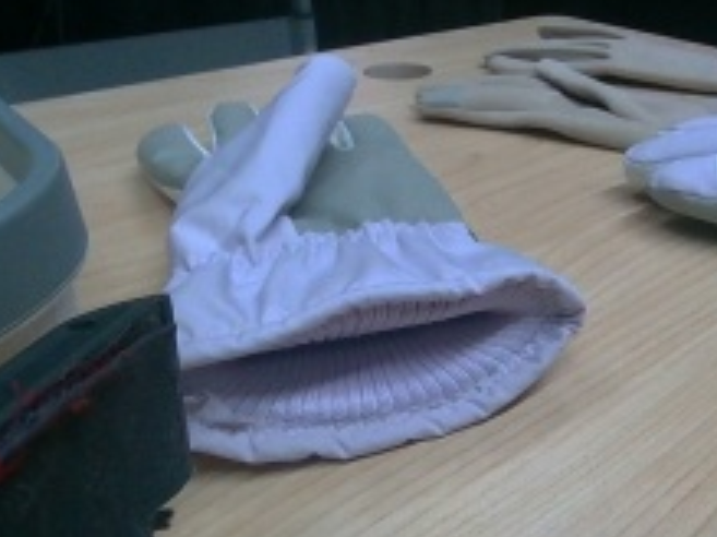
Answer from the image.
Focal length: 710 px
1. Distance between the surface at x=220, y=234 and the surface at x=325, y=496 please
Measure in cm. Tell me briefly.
I'd say 8.9cm.
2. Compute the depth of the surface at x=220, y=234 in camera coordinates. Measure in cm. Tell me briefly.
Somewhere near 22.4cm.
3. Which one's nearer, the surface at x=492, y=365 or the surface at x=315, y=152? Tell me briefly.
Closer: the surface at x=492, y=365
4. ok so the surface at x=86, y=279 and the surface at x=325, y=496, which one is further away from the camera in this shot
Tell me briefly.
It's the surface at x=86, y=279.
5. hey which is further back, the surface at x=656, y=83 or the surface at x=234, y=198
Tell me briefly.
The surface at x=656, y=83 is deeper.
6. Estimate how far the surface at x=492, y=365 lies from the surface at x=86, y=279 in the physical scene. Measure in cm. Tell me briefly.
Around 16.0cm, point to point.
